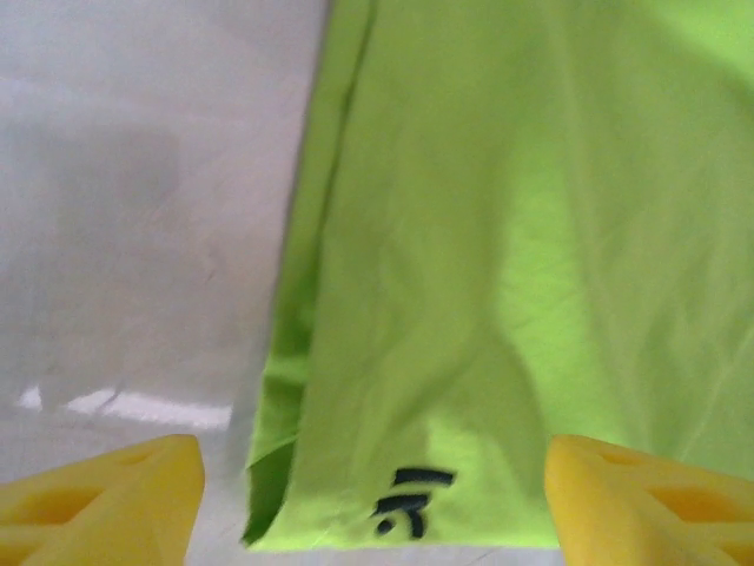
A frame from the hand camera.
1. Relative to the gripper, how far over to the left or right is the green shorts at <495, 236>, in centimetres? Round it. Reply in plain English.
The sideways correction needed to align the end effector with the green shorts at <495, 236> is 4 cm right.
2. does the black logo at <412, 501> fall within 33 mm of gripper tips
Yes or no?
No
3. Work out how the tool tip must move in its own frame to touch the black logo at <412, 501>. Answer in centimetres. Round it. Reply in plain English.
Using the gripper's own axes, the move from the fingertips to the black logo at <412, 501> is 1 cm right, 6 cm down and 4 cm forward.
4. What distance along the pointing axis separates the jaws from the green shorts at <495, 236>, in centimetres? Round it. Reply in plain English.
Looking down the gripper's axis, the fingertips are behind the green shorts at <495, 236> by 9 cm.
